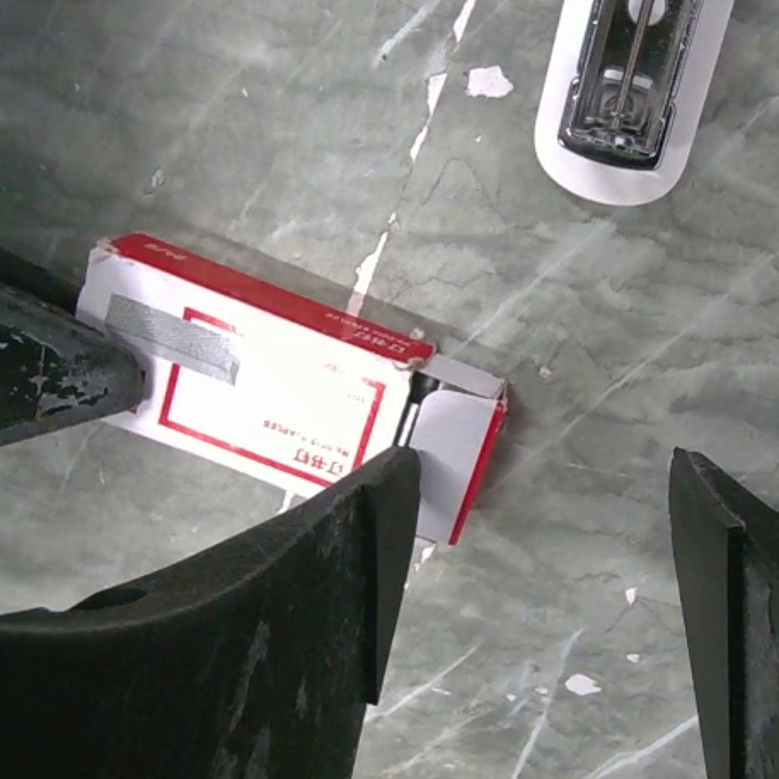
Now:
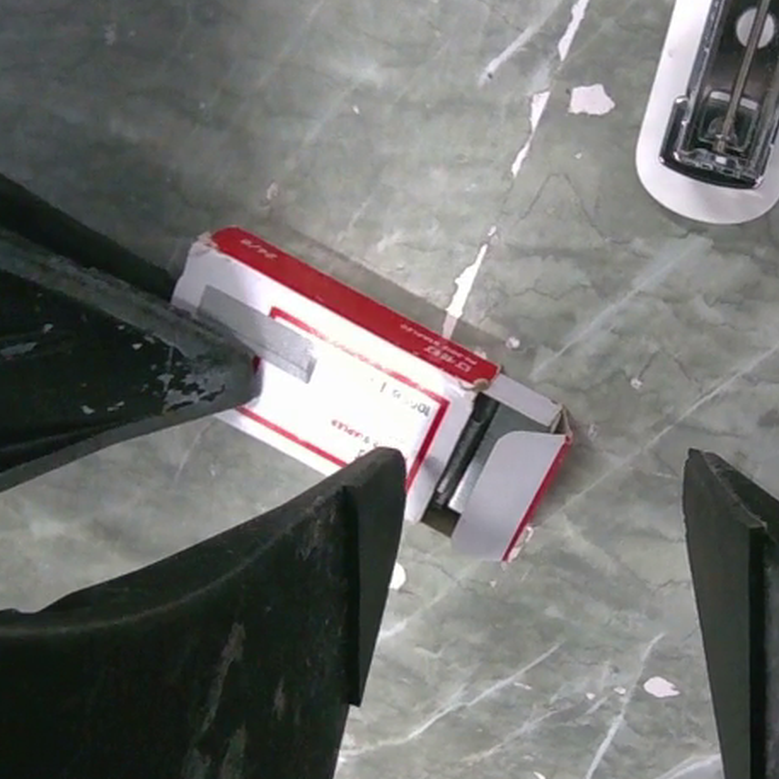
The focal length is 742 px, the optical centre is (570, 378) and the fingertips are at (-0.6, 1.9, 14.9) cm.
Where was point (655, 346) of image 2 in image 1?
[563, 334]
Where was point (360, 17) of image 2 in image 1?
out of view
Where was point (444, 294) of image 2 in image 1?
[344, 284]
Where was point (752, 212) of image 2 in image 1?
[653, 193]
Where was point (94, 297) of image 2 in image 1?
out of view
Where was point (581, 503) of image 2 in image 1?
[494, 497]
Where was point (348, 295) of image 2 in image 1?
[263, 288]
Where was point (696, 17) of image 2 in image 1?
out of view
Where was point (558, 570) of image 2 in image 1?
[472, 568]
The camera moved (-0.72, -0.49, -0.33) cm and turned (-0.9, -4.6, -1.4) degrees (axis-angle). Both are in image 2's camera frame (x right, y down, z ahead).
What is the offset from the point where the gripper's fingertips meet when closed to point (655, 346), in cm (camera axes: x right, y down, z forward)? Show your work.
Same point in image 1: (563, 334)
Lens distortion: small
With the camera's turn undone = (563, 334) rotated by (0.9, 4.6, 1.4) degrees = (624, 323)
Shift in x = 624 - 655 = -31 px
Pixels from centre = 624 - 570 = 54 px
Depth = (focal length × move right - pixels from centre × move ahead) / shift = (742 × (-0.72) - 54 × (-0.33)) / (-31) = (-534.24 - (-17.82)) / (-31) = -516.42 / (-31) = 16.7 cm
Right of the camera = (x - centre x) × depth / focal length = (655 - 570) × 16.7 / 742 = 1.9 cm
Down from the camera = (y - centre y) × depth / focal length = (346 - 378) × 16.7 / 742 = -0.7 cm
Offset = (right, down, depth) - fingertips = (1.9, -0.7, 16.7) - (-0.6, 1.9, 14.9) = (2.5, -2.6, 1.8) cm
Would closing now pinch that exact spot? no
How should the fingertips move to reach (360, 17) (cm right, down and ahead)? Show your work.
Same point in image 1: out of view, so can't triangulate
Depth by eye ≈ 15.0 cm
Right of the camera = (x - centre x) × depth / focal length = (360 - 570) × 15.0 / 742 = -4.2 cm
Down from the camera = (y - centre y) × depth / focal length = (17 - 378) × 15.0 / 742 = -7.3 cm
Offset = (right, down, depth) - fingertips = (-4.2, -7.3, 15.0) - (-0.6, 1.9, 14.9) = (-3.6, -9.2, 0.1) cm
Would closing now pinch that exact spot? no
